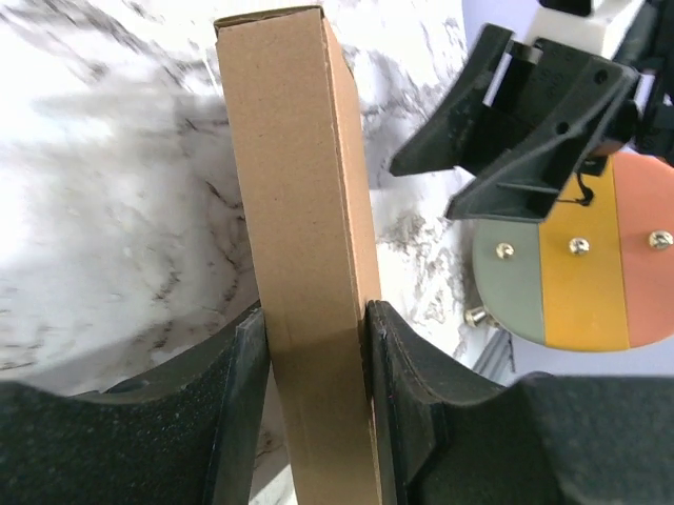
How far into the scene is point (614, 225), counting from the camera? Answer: 17.6 in.
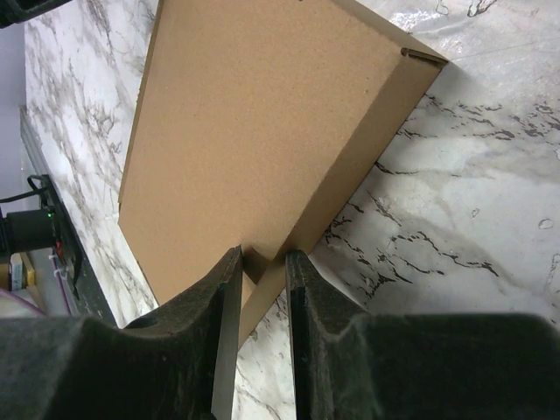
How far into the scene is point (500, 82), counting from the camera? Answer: 4.0 in.
